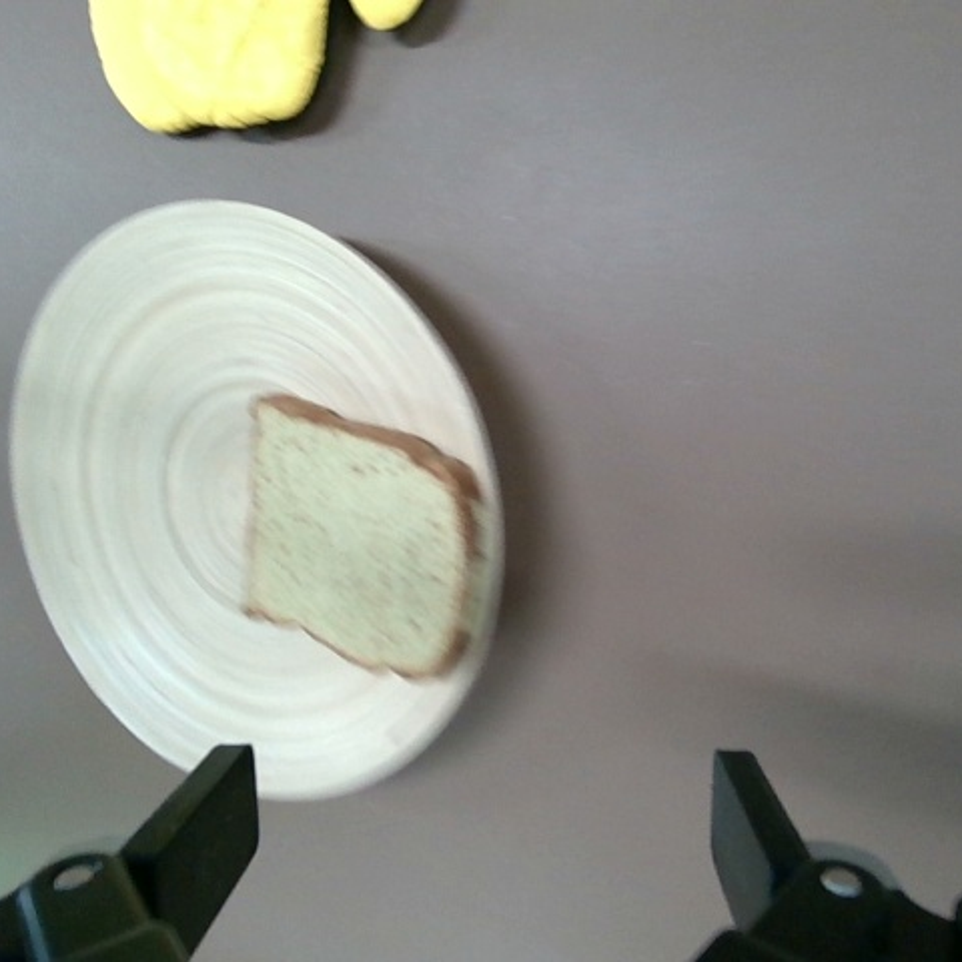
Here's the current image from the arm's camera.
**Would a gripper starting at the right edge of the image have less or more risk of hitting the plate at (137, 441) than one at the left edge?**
less

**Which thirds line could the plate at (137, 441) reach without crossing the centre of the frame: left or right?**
left

